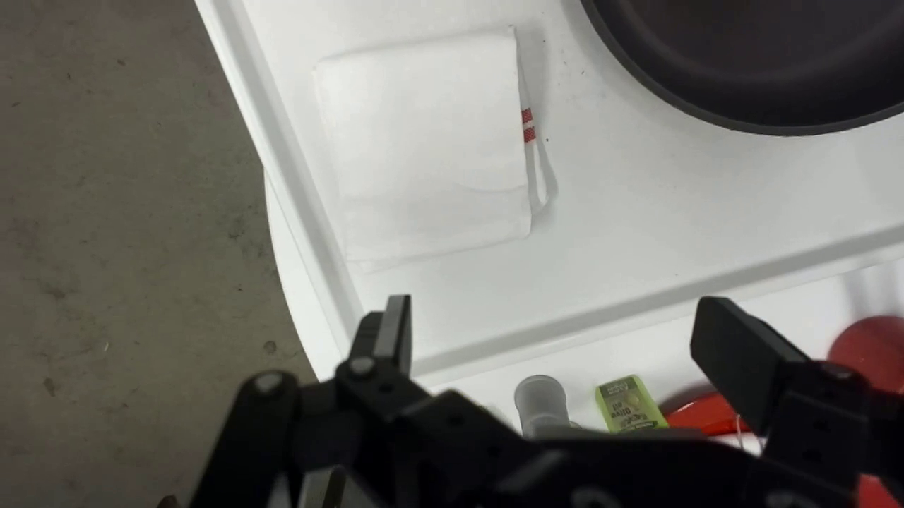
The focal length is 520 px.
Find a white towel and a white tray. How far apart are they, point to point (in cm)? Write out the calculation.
White towel: at (425, 108), depth: about 37.4 cm
White tray: at (701, 209), depth: about 41.0 cm
Difference in the image plane: about 22.8 cm
Depth difference = 41.0 - 37.4 = 3.6 cm
Straight-line distance = sqrt(difference in the image plane^2 + depth difference^2) = sqrt(22.8^2 + 3.6^2) = 23.1 cm
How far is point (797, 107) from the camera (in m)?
0.359
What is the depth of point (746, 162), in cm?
39.9
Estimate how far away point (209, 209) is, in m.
1.154
